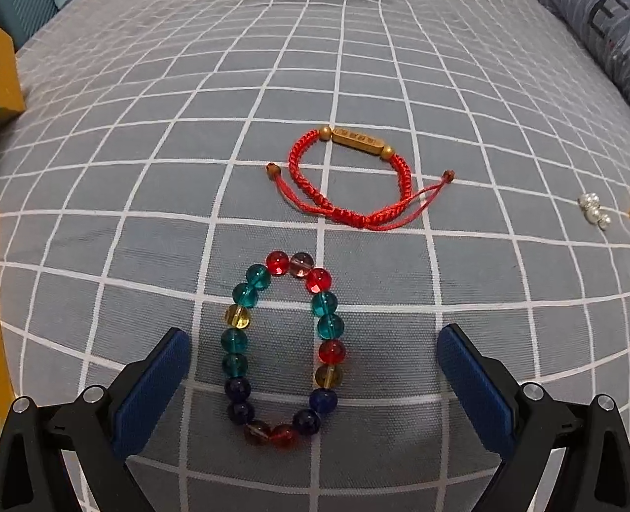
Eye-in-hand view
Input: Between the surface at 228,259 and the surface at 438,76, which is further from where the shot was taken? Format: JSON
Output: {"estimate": "surface at 438,76"}
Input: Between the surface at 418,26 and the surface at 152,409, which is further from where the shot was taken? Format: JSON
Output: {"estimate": "surface at 418,26"}
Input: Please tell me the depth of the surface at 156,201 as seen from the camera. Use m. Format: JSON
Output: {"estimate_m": 0.135}
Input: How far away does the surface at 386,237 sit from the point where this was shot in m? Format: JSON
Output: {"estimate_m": 0.131}
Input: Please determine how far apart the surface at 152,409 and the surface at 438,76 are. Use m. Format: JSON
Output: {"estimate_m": 0.290}
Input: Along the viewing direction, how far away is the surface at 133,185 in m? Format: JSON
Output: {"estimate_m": 0.140}
